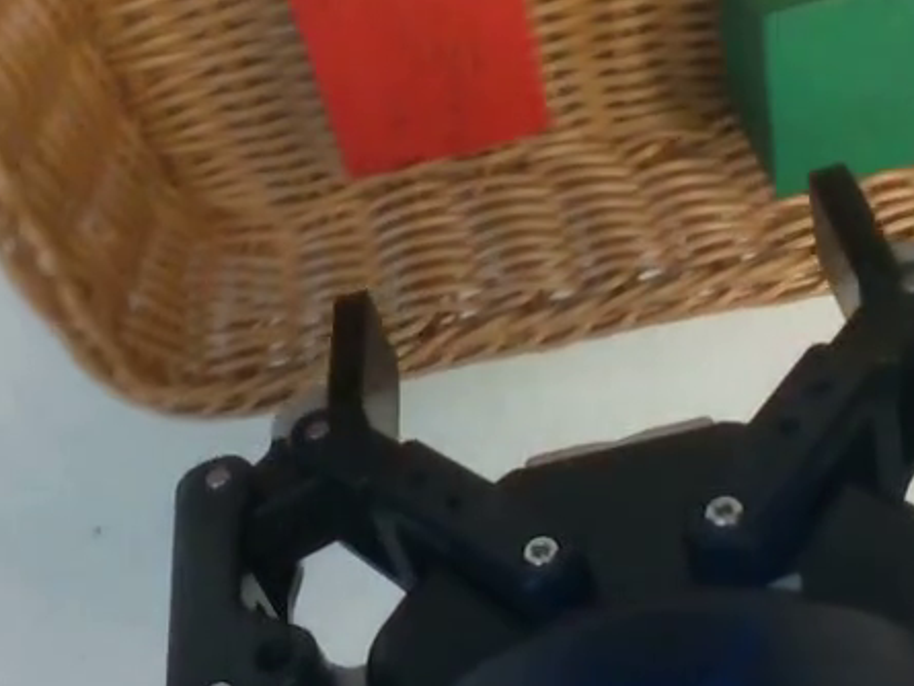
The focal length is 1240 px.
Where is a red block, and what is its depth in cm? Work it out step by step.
Location: (411, 37)
Edge pixels: (306, 48), (527, 3)
Size in pixels = √((527 - 306)² + (48 - 3)²) = 226 px
Real size ≈ 4.9 cm
Depth = focal length × real size / size in pixels = 1240 × 4.9 / 226 = 26.9 cm
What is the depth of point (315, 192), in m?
0.357
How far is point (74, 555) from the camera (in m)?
0.468
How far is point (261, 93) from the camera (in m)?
0.336
